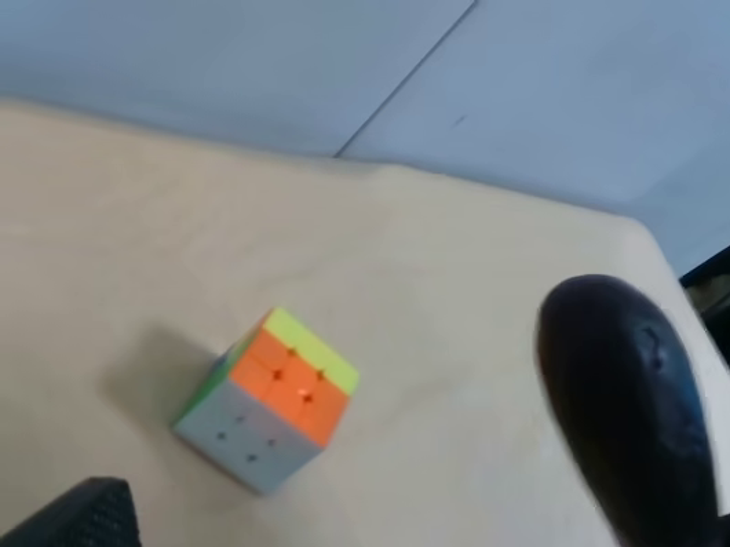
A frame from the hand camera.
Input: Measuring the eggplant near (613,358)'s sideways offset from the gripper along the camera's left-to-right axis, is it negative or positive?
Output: positive
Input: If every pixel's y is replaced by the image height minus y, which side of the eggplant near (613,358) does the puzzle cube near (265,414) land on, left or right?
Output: left
